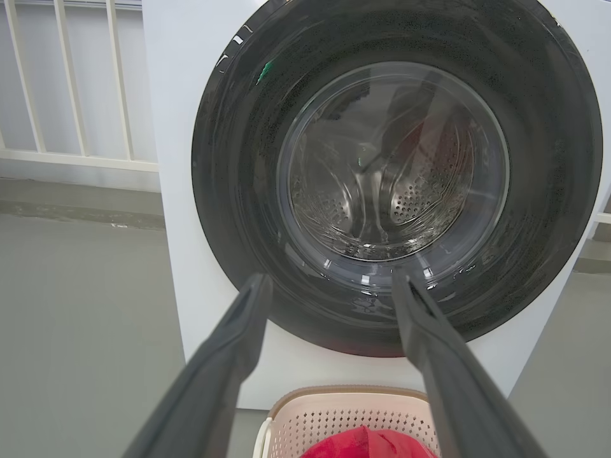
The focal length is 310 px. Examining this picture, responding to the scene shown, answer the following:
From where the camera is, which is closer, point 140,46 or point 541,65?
point 541,65

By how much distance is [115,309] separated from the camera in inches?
31.29

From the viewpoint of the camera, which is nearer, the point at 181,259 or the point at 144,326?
the point at 181,259

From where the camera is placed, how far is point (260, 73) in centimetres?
31.1

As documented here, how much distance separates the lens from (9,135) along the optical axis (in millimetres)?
1190

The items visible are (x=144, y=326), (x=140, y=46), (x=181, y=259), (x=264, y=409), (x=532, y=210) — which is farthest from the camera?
(x=140, y=46)

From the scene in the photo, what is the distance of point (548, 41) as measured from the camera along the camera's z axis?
0.256m

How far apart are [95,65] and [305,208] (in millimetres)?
1063

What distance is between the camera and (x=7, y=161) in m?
1.284

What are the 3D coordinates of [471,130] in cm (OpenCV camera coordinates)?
(19.9, -11.7, 34.7)

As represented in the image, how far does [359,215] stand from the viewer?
1.396 feet

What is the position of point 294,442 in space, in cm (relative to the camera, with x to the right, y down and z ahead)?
(-1.5, 31.8, 46.8)

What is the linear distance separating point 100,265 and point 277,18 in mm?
924

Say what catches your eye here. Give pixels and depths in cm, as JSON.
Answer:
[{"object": "door", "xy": [396, 172], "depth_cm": 39.1}, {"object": "white railing", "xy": [28, 153], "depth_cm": 120.5}]

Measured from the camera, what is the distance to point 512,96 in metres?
0.295

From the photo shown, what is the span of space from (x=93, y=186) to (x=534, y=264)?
1.500 metres

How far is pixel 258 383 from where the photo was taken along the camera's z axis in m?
0.518

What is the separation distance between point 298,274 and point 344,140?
7.17 inches
